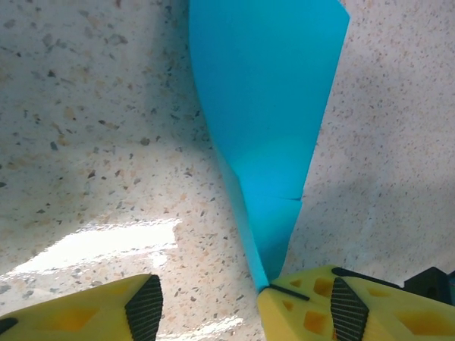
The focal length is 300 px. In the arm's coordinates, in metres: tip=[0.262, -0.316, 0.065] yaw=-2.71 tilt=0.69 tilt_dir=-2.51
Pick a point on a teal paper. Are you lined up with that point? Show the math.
Teal paper: pixel (265, 54)
Where the gripper would land if lowered straight down: (169, 224)
Gap right in the image ≈ 0.054 m
Gap up in the image ≈ 0.073 m
Image right, in the arm's axes = (cos(yaw), sin(yaw)) = (cos(-2.71), sin(-2.71)) = (-0.908, -0.418)
Image up, in the arm's axes = (-sin(yaw), cos(yaw)) = (0.418, -0.908)
Move = gap right × image right + gap up × image up = 0.054 × (-0.908, -0.418) + 0.073 × (0.418, -0.908) = (-0.019, -0.089) m
Target = tip + move = (0.262, -0.316) + (-0.019, -0.089) = (0.243, -0.405) m
Length of the move = √((-0.019)² + (-0.089)²) = 0.091 m
Lined up (within 0.02 m)? 0.091 ≥ 0.02, so no
